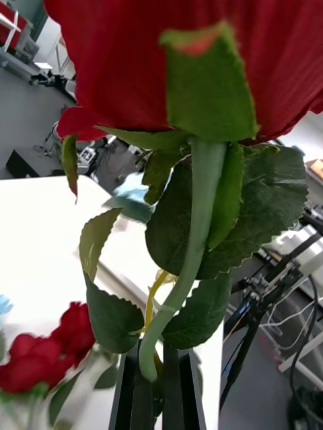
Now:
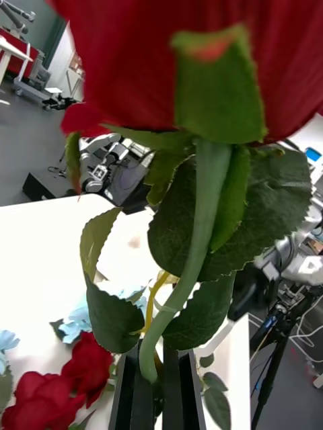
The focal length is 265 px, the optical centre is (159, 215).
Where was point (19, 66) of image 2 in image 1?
[5, 36]
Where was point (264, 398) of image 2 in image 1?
[233, 378]
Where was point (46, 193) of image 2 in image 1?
[30, 171]
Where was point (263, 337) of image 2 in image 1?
[236, 321]
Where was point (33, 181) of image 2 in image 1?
[17, 158]
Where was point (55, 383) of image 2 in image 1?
[46, 344]
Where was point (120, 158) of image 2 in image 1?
[109, 143]
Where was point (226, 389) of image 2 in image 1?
[200, 362]
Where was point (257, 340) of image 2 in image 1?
[230, 324]
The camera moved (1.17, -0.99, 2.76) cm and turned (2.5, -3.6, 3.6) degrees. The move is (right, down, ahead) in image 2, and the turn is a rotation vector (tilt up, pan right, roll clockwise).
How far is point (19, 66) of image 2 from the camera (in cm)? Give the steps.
In image 1: (5, 36)
Lens distortion: too large to triangulate
Estimated depth ~ 511.3 cm
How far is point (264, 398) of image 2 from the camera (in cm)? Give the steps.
In image 1: (233, 378)
Lens distortion: too large to triangulate
Estimated depth ~ 128.7 cm
